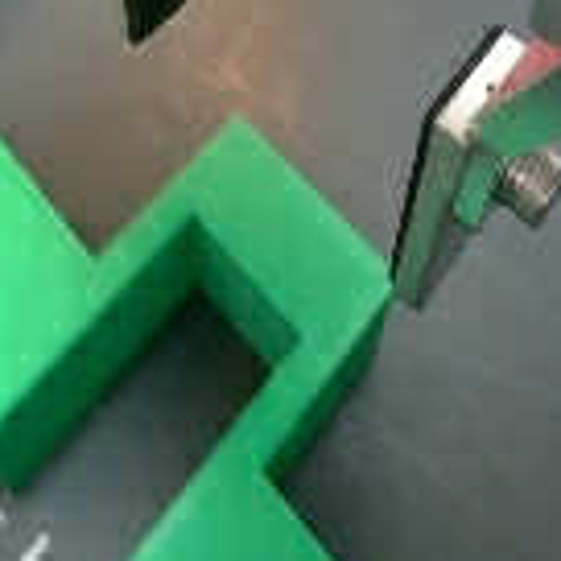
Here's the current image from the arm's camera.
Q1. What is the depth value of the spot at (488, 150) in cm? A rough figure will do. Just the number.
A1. 11

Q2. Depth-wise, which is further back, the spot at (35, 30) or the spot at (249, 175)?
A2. spot at (35, 30)

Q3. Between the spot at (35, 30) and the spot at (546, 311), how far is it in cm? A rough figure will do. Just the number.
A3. 20

